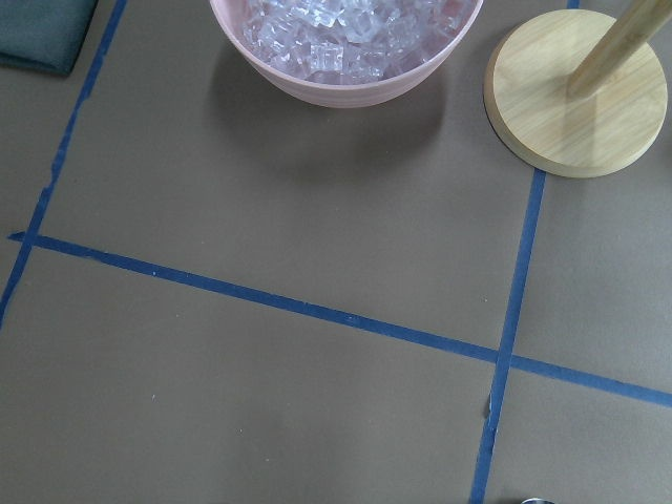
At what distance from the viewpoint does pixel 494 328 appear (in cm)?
38.3

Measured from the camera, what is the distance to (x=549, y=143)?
0.398 m

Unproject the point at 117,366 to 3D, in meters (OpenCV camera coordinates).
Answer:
(-0.175, 0.093, 0.386)

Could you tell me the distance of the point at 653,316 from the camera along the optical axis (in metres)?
0.381

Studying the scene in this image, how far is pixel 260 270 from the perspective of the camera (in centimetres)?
39.7

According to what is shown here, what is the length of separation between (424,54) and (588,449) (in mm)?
322

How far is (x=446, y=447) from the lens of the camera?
14.46 inches

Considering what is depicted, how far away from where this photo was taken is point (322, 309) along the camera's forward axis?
0.390 metres

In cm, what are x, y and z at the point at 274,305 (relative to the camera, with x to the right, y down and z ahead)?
(-5.1, 4.4, 39.1)

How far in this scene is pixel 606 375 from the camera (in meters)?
0.373

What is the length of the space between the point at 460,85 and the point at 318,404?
0.963 ft

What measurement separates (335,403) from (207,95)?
0.933ft

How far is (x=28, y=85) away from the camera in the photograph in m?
0.436

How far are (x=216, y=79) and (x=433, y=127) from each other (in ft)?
0.640

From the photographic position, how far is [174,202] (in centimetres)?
41.1

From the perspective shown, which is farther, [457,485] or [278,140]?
[278,140]

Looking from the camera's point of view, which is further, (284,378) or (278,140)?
(278,140)

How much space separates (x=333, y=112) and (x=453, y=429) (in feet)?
0.908

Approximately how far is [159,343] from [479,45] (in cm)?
37.3

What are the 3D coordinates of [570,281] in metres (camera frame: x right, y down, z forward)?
(0.186, 0.025, 0.387)

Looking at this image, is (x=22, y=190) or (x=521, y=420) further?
(x=22, y=190)
